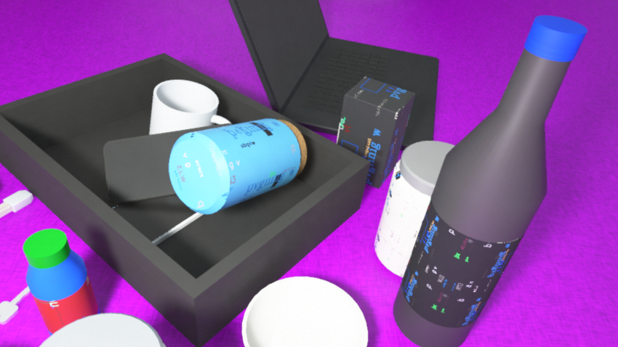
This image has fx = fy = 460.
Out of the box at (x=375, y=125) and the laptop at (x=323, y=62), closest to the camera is the box.
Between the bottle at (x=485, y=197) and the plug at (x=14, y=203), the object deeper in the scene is the plug.
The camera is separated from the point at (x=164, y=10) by 104 centimetres.
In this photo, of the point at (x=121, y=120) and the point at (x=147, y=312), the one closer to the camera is the point at (x=147, y=312).
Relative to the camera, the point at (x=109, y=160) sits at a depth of 53 centimetres.
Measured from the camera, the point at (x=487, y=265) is 36 centimetres away.
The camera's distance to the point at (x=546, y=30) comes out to 27 centimetres.
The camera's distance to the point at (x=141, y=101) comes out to 69 centimetres.
